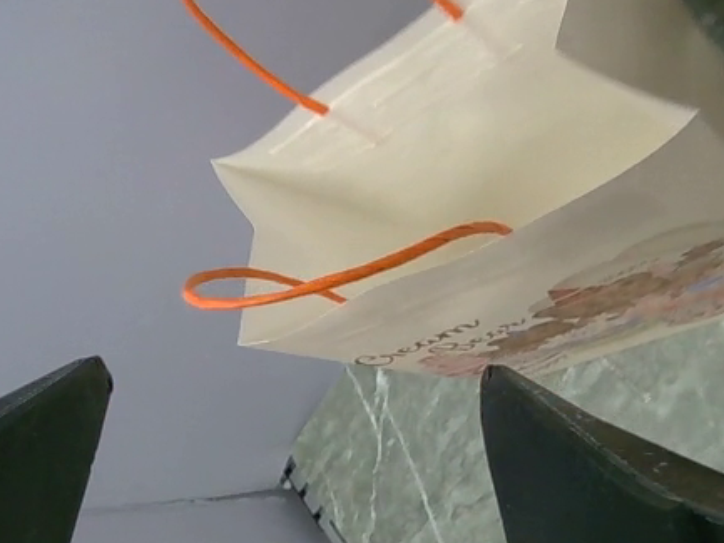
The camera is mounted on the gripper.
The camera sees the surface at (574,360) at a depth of 45.0cm.
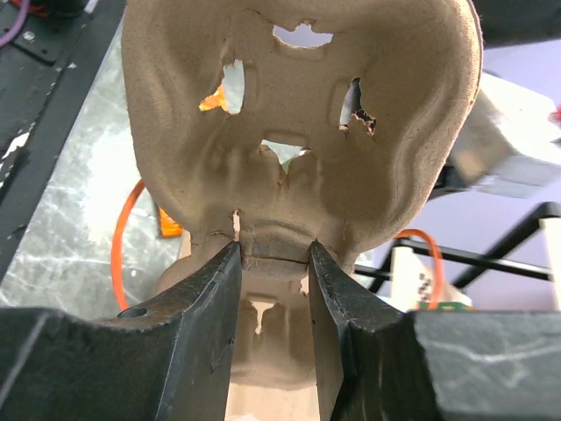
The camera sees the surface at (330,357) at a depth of 7.2cm.
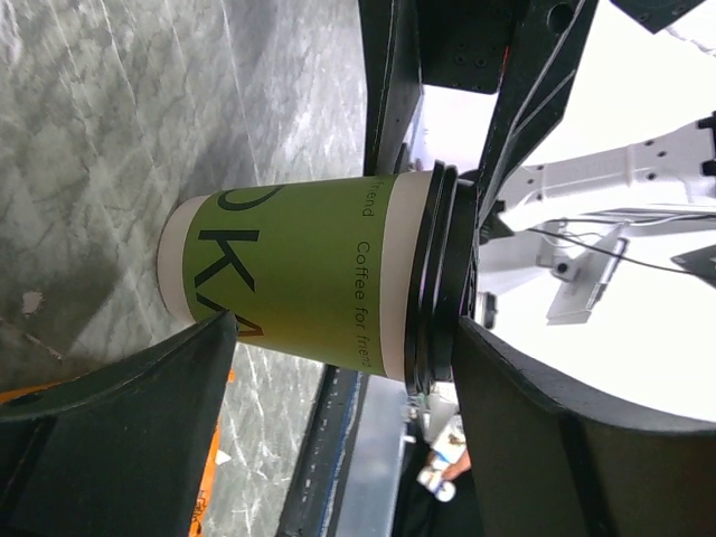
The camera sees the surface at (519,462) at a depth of 8.4cm.
